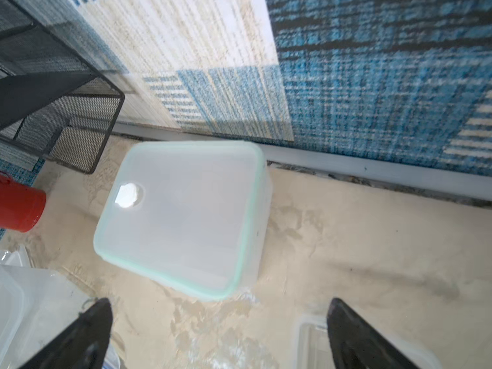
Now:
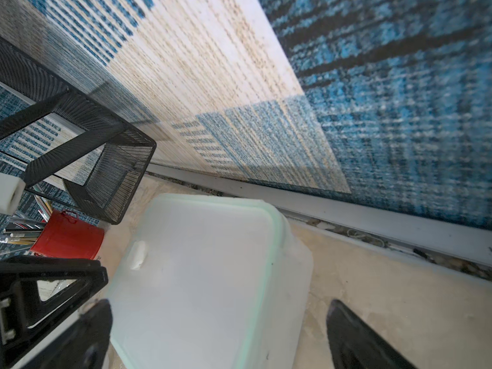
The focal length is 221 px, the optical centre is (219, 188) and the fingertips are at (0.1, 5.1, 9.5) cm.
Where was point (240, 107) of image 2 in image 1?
[224, 68]
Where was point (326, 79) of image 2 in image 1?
[295, 56]
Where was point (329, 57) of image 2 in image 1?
[301, 42]
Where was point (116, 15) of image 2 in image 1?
out of view
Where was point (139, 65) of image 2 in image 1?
[128, 14]
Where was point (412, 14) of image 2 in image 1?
[348, 28]
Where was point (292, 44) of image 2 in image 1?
[279, 28]
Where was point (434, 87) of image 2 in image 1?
[351, 70]
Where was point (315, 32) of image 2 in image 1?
[296, 24]
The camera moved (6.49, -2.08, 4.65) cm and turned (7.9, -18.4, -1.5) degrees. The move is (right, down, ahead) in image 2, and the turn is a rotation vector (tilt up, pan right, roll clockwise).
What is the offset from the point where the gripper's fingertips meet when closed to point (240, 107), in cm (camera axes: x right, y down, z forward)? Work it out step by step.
In image 1: (224, 68)
Lens distortion: small
Corrected for the turn = (224, 68) rotated by (-7.9, 18.4, 1.5) degrees = (298, 100)
Parallax in x = 298 − 240 = 58 px
Pixels from centre = 298 − 219 = 79 px
Depth = (focal length × move right − pixels from centre × move ahead) / parallax = (221 × 6.49 − 79 × 4.65) / 58 = (1434.29 − 367.35) / 58 = 1066.94 / 58 = 18.4 cm
Right of the camera ≈ 1.7 cm
Down from the camera ≈ -6.2 cm
From the fingertips = (right, down, depth) − fingertips = (1.7, -6.2, 18.4) − (0.1, 5.1, 9.5) = (1.6, -11.3, 8.9) cm
If I closed now, would that point be between the fingertips? no
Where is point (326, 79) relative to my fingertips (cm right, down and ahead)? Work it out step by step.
In image 1: (295, 56)
Lens distortion: small
Corrected for the turn = (295, 56) rotated by (-7.9, 18.4, 1.5) degrees = (381, 78)
Parallax in x = 381 − 326 = 55 px
Pixels from centre = 381 − 219 = 162 px
Depth = (focal length × move right − pixels from centre × move ahead) / parallax = (221 × 6.49 − 162 × 4.65) / 55 = (1434.29 − 753.3) / 55 = 680.99 / 55 = 12.4 cm
Right of the camera ≈ 6.0 cm
Down from the camera ≈ -5.7 cm
From the fingertips = (right, down, depth) − fingertips = (6.0, -5.7, 12.4) − (0.1, 5.1, 9.5) = (5.9, -10.8, 2.9) cm
If I closed now, would that point be between the fingertips? no
